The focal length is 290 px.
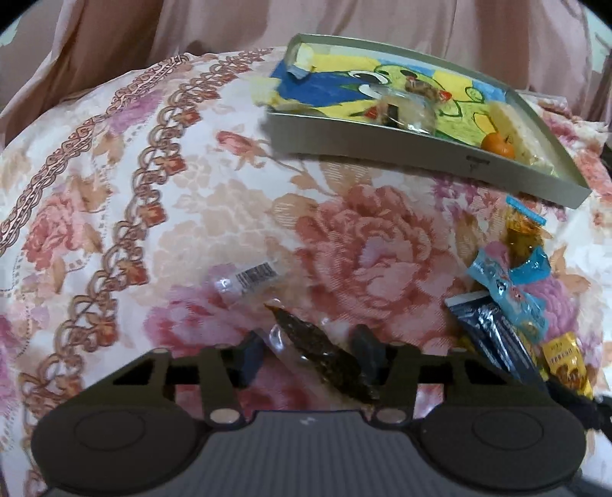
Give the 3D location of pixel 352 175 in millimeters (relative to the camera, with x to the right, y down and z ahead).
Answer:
(36, -74, 226)

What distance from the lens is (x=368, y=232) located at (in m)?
0.217

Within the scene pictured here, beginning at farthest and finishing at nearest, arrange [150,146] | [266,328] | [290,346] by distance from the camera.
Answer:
[150,146] > [266,328] > [290,346]

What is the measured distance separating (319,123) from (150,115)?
174mm

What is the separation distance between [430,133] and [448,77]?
23.4cm

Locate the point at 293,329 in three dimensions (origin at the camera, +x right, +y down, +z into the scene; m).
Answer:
(-0.007, 0.032, 0.139)

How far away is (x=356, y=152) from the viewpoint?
0.207 m

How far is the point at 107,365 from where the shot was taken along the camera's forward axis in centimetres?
12.8

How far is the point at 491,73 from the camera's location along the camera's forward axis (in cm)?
42.1

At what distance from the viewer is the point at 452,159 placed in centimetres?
19.6

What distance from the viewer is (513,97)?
0.994 ft

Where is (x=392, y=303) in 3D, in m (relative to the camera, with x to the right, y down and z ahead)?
(0.057, 0.026, 0.185)

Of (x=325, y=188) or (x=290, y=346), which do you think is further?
(x=325, y=188)

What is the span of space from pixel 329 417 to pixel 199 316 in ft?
0.403

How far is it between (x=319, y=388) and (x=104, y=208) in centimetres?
22.3

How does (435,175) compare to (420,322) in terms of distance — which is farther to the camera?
(435,175)

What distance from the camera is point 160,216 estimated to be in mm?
196

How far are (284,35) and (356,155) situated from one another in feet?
1.553

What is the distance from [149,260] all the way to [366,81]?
1.001 ft

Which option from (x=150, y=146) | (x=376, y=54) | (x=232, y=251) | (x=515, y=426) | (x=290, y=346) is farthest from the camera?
(x=376, y=54)

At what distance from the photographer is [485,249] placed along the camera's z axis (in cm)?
22.9

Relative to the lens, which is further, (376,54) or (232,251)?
(376,54)

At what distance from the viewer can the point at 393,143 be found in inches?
7.58
